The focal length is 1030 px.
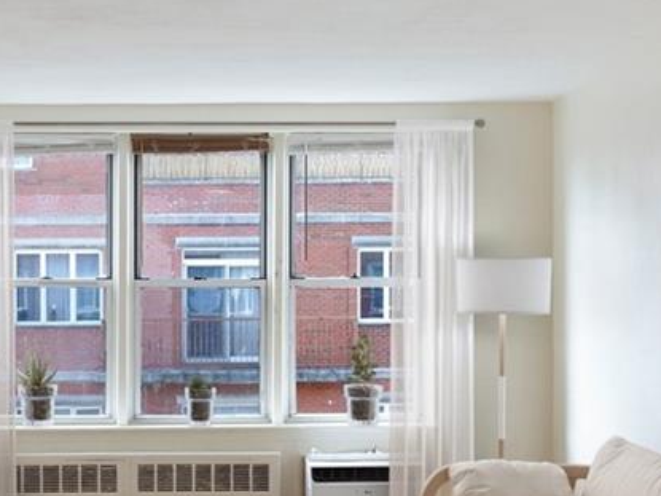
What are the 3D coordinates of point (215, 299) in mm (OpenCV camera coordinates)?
(-671, 298, 5960)

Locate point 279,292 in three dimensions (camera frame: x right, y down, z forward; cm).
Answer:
(-30, 26, 594)

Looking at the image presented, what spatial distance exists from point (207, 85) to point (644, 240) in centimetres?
217

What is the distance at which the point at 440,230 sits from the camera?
5.86 metres

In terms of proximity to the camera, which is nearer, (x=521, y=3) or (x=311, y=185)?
(x=521, y=3)

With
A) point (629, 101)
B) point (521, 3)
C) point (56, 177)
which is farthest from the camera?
point (56, 177)

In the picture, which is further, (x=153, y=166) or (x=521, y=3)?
(x=153, y=166)

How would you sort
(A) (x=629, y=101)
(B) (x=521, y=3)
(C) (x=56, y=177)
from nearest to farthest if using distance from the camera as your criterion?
(B) (x=521, y=3)
(A) (x=629, y=101)
(C) (x=56, y=177)

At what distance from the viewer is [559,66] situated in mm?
4992

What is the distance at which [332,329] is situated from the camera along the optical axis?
237 inches

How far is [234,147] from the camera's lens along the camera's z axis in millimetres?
5863

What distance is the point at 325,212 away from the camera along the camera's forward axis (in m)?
6.04

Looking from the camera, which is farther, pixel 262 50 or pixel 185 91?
pixel 185 91

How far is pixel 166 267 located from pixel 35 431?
3.93 ft

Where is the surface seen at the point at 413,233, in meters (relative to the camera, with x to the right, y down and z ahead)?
(0.44, -0.07, 5.84)

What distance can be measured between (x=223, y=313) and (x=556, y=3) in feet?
9.24

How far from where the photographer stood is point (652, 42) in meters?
4.56

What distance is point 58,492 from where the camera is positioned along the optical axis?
5.53 m

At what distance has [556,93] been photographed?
5.75 metres

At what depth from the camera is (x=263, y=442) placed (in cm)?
577

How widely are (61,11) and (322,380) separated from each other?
296 cm

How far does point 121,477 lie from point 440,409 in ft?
5.92

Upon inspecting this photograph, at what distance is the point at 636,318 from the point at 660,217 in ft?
1.65
